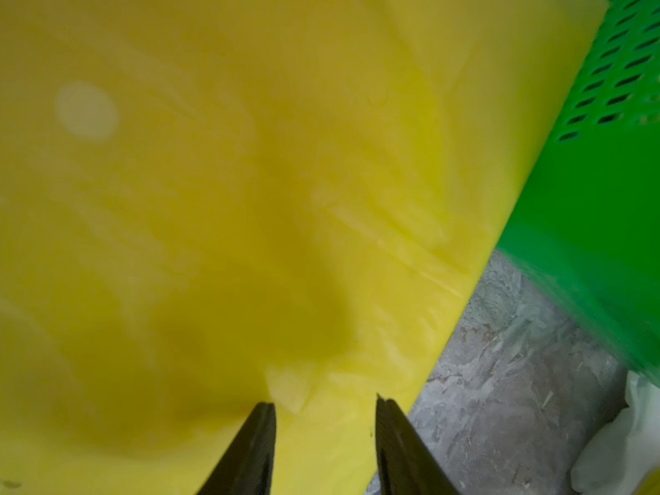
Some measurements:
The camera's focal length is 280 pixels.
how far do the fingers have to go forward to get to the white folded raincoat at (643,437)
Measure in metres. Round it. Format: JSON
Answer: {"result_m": 0.11}
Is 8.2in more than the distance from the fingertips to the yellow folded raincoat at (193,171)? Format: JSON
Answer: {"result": true}
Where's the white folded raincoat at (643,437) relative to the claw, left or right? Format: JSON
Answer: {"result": "right"}
